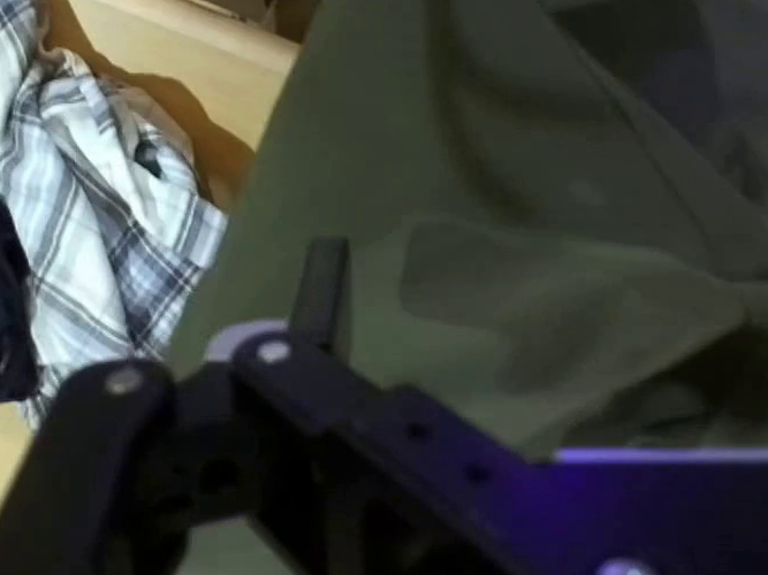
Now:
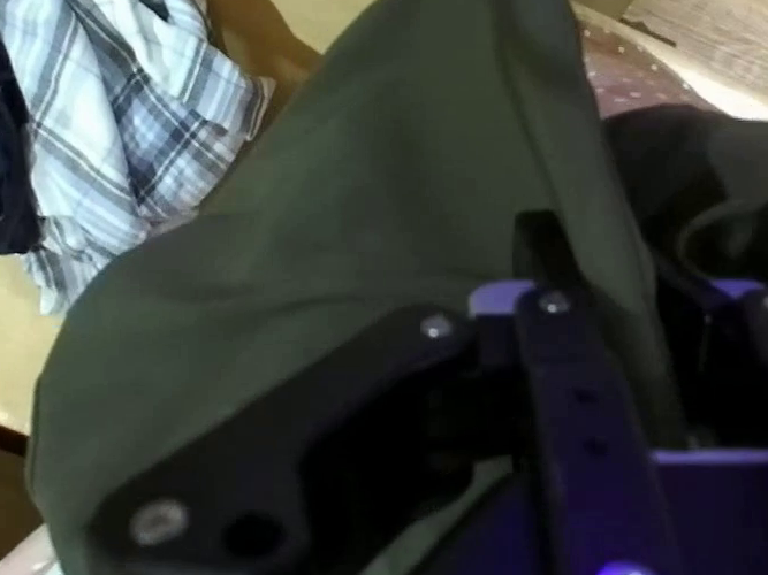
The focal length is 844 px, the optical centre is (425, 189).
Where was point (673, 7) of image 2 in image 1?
hidden
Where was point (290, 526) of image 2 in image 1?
on the gripper
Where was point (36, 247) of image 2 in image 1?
[33, 394]
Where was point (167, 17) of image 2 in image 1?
[160, 174]
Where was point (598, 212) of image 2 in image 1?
moved
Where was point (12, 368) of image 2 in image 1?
hidden
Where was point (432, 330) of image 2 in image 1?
on the gripper
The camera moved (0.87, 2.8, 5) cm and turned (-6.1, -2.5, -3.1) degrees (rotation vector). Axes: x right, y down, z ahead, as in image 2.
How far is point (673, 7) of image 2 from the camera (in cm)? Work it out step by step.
Same point in image 1: hidden, so can't triangulate
Depth by eye ≈ 103.6 cm
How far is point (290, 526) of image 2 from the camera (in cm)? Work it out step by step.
Same point in image 1: it moves with the camera, so can't triangulate
Depth by eye ≈ 8.6 cm
